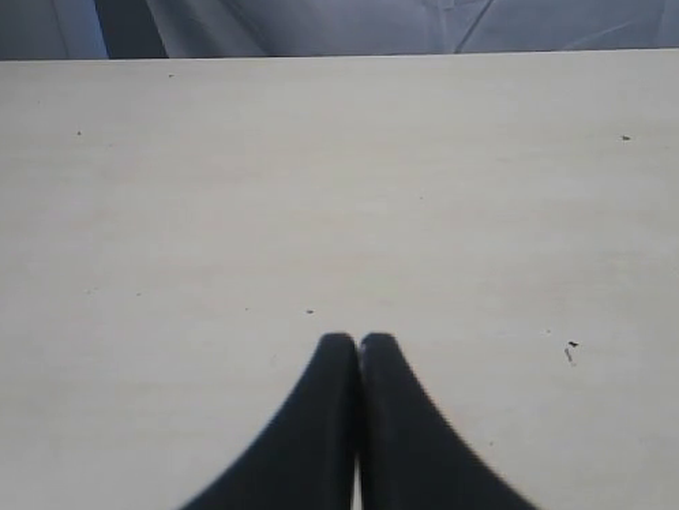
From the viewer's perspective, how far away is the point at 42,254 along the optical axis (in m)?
0.42

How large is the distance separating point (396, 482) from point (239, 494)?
0.054 ft

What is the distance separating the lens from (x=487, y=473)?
0.08 meters

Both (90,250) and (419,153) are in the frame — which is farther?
(419,153)

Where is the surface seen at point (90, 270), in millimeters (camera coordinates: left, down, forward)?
(147, 9, 405)

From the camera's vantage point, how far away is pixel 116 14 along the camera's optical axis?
917mm

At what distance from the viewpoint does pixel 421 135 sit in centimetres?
52.3

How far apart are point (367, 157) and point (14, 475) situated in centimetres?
30.4

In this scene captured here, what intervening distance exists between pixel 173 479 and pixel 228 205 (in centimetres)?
20.4

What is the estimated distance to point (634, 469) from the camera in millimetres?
290

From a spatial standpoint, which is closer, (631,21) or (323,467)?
(323,467)

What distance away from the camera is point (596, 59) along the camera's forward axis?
0.63m

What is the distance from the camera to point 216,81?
2.021ft

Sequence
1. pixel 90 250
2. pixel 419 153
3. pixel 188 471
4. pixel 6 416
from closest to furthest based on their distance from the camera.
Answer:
pixel 188 471, pixel 6 416, pixel 90 250, pixel 419 153

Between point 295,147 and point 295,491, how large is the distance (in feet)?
1.49

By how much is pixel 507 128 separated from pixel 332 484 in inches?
19.21

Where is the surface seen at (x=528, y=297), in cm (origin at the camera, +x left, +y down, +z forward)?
(-10.4, 2.4, 37.3)

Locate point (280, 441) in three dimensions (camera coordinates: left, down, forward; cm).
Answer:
(0.7, 2.2, 8.3)

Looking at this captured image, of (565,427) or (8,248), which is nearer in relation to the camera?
(565,427)

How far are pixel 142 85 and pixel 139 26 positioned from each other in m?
0.36

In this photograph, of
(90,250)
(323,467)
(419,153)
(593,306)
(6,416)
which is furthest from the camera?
(419,153)

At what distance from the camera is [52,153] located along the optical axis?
1.695ft

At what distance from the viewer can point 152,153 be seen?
20.15 inches
